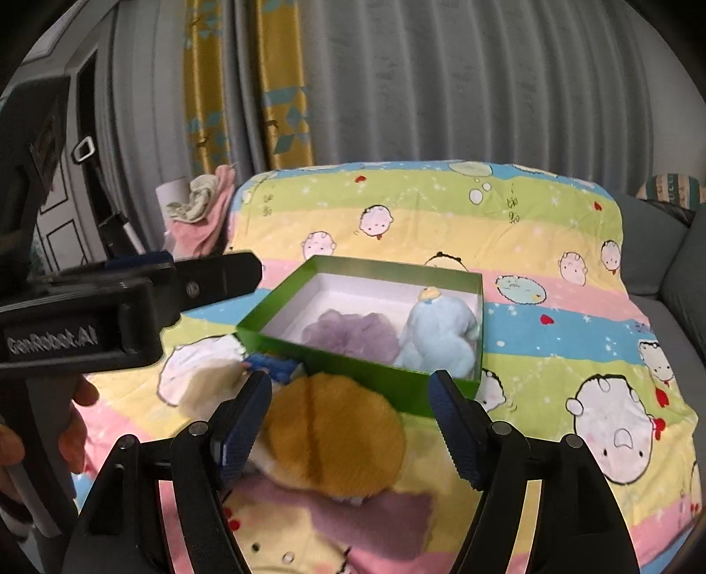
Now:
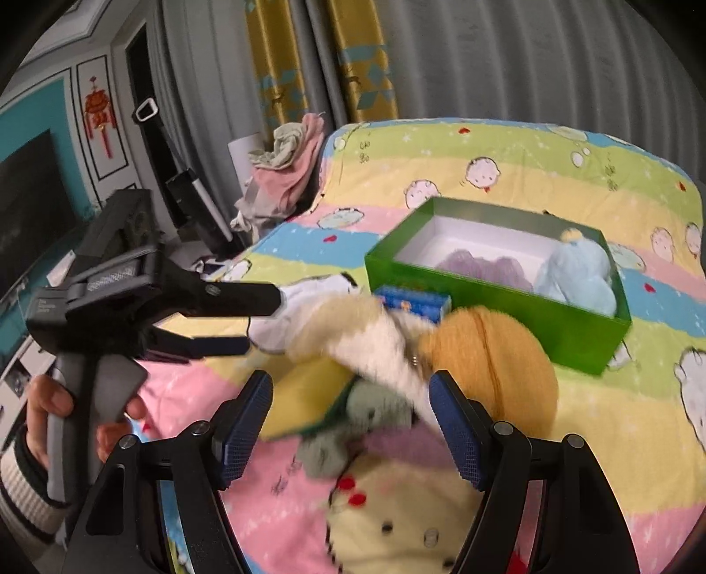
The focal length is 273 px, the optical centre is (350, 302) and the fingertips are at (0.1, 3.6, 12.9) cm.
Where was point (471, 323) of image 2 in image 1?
[301, 394]
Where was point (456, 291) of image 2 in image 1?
[308, 358]
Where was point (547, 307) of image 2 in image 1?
[385, 372]
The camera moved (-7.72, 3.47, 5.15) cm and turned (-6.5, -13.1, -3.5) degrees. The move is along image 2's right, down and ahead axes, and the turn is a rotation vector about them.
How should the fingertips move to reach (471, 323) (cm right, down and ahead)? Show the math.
Same point in image 1: (301, 394)
Lens distortion: too large to triangulate
Estimated depth ≈ 17.5 cm
Right of the camera ≈ 8.4 cm
Down from the camera ≈ 1.5 cm
From the fingertips = (right, down, depth) − fingertips = (8.4, 1.5, 17.5) − (0.1, 3.6, 12.9) = (8.3, -2.1, 4.6) cm
Between the fingers? no
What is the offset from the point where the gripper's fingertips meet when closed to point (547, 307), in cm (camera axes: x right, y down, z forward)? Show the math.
Same point in image 1: (385, 372)
Lens distortion: too large to triangulate
Estimated depth ≈ 17.8 cm
Right of the camera ≈ 15.9 cm
Down from the camera ≈ 0.4 cm
From the fingertips = (right, down, depth) − fingertips = (15.9, 0.4, 17.8) − (0.1, 3.6, 12.9) = (15.8, -3.2, 4.9) cm
Between the fingers? no
